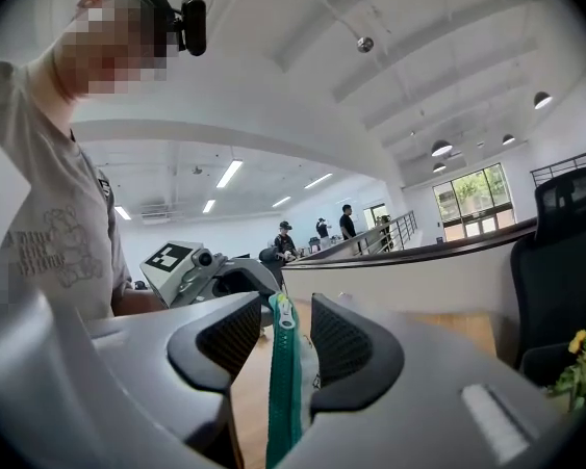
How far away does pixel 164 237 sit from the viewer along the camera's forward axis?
5208mm

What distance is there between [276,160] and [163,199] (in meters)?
4.150

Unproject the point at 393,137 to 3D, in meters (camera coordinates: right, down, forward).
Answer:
(3.398, -3.144, 4.168)

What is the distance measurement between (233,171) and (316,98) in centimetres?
215.9

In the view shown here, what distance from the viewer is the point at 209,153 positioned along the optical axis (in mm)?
3319

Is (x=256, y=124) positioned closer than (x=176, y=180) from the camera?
Yes

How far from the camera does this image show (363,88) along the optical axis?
2315mm

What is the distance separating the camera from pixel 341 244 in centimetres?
200.1

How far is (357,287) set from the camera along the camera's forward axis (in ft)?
2.629

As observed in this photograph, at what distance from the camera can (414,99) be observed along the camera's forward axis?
2.497 m

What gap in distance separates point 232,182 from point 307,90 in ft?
13.330

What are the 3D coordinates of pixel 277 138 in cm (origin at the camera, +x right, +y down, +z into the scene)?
(-15.3, -95.2, 139.8)

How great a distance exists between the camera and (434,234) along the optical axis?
553.5cm

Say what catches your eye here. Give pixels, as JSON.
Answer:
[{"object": "teal zipper band", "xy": [283, 406]}]

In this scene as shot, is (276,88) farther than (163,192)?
No

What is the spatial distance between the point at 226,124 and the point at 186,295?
1.377 meters

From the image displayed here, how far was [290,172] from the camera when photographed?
5769mm

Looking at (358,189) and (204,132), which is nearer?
(204,132)
